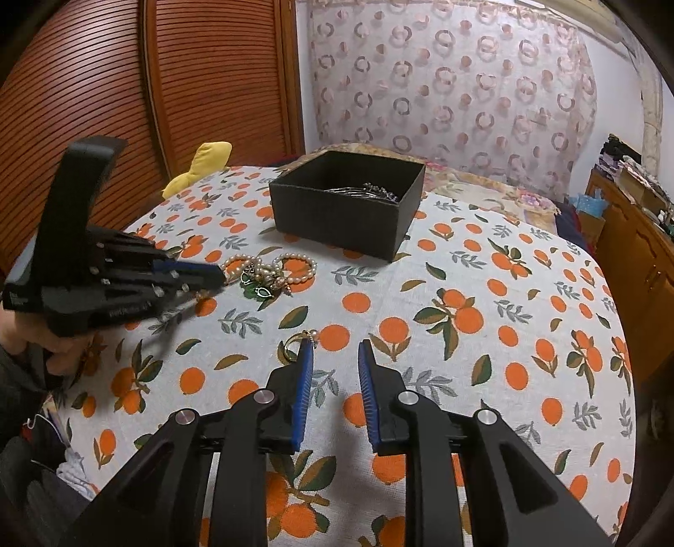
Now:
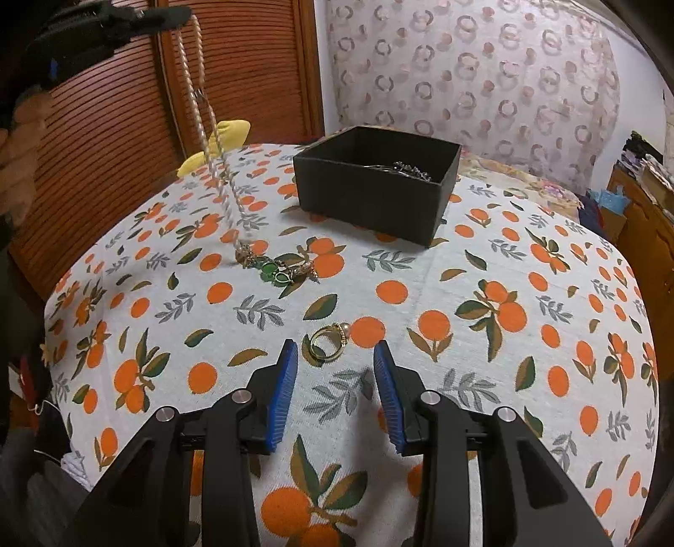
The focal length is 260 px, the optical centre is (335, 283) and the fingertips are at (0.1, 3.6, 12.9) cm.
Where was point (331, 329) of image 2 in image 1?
[302, 336]
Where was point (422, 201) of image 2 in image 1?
[384, 221]
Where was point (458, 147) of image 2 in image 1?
[421, 167]
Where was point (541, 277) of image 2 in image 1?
[500, 283]
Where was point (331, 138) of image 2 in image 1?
[306, 162]
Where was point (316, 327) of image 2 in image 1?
[289, 334]
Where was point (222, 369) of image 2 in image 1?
[209, 373]
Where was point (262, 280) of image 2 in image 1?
[244, 295]
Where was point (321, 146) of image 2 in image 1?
[297, 170]
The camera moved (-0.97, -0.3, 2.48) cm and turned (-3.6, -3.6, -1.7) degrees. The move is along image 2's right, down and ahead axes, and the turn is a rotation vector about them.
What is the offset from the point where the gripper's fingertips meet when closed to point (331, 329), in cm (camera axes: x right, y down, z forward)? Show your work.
In image 1: (302, 336)
Lens distortion: small
Without the rotation = (302, 336) rotated by (3.6, 3.6, 1.7) degrees = (317, 318)
Shift in x = 317 − 331 = -14 px
Pixels from centre = 317 − 335 = -18 px
Depth = (focal length × move right − pixels from centre × move ahead) / shift = (260 × (-0.97) − (-18) × 2.48) / (-14) = (-252.2 − (-44.64)) / (-14) = -207.56 / (-14) = 14.8 cm
Right of the camera = (x − centre x) × depth / focal length = (331 − 335) × 14.8 / 260 = -0.2 cm
Down from the camera = (y − centre y) × depth / focal length = (329 − 283) × 14.8 / 260 = 2.6 cm
Offset = (right, down, depth) − fingertips = (-0.2, 2.6, 14.8) − (0.1, 3.6, 12.9) = (-0.3, -1.0, 1.9) cm
Between the fingers? no
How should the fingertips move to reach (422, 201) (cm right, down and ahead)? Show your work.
In image 1: (384, 221)
Lens distortion: too large to triangulate
Depth ≈ 17.3 cm
Right of the camera ≈ 6.2 cm
Down from the camera ≈ -5.9 cm
Offset = (right, down, depth) − fingertips = (6.2, -5.9, 17.3) − (0.1, 3.6, 12.9) = (6.1, -9.5, 4.4) cm
Between the fingers? no
